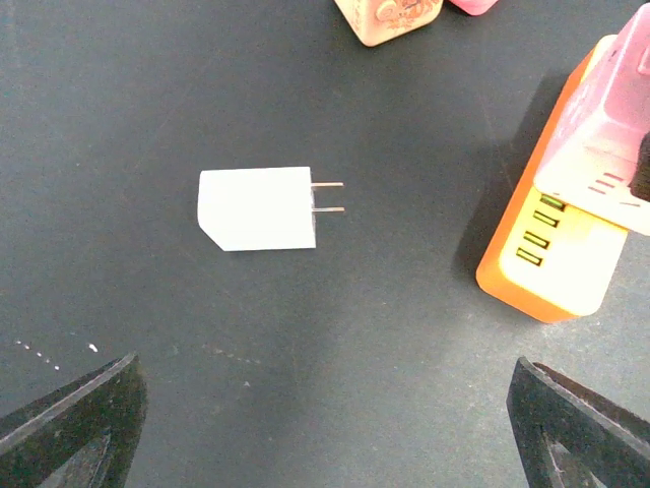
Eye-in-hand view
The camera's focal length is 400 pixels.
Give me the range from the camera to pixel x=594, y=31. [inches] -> 10.1 inches
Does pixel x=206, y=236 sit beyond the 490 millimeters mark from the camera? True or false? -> false
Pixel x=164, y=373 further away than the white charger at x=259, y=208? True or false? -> true
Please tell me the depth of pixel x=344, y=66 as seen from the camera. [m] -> 0.255 meters
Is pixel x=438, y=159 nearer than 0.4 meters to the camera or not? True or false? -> true
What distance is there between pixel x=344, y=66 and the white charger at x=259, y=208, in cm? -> 13.2 centimeters
